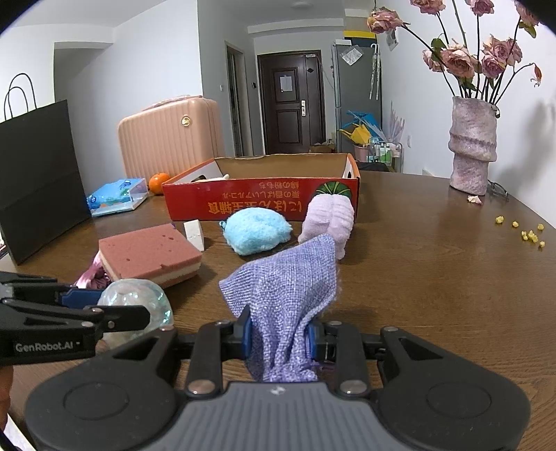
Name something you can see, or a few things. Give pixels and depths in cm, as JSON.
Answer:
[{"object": "purple cloth", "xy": [285, 288], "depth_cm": 12.0}, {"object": "door", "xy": [290, 104], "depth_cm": 418.0}]

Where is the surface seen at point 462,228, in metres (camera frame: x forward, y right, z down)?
(0.347, 0.302, -0.037)

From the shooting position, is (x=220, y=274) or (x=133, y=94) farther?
(x=133, y=94)

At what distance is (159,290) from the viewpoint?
0.191 m

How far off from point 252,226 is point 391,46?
2485mm

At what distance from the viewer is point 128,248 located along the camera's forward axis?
0.233m

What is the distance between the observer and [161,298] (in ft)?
0.621

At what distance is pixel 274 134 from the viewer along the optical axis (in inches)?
177.97

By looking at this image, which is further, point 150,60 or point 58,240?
point 150,60

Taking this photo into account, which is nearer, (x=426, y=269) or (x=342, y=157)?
(x=426, y=269)

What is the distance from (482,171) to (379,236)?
0.408 metres

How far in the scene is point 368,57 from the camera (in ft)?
7.202

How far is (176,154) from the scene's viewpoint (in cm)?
61.6

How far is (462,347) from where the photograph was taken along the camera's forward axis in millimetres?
166

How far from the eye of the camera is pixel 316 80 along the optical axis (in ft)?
12.632

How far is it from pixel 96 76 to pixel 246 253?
4073mm

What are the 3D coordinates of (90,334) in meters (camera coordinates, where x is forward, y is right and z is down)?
(0.103, -0.097, 0.043)

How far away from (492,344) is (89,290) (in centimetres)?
34.3
